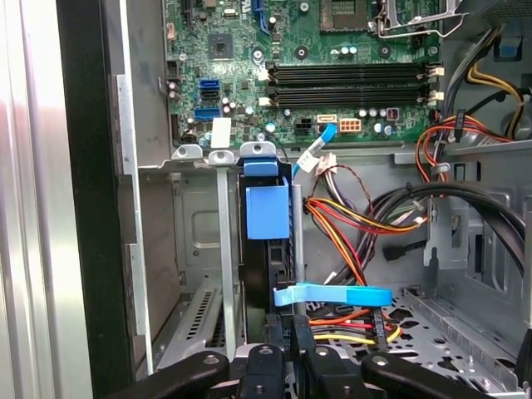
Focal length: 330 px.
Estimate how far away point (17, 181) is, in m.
0.312
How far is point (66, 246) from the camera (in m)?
0.320
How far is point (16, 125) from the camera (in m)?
0.308
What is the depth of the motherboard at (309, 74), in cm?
28.4
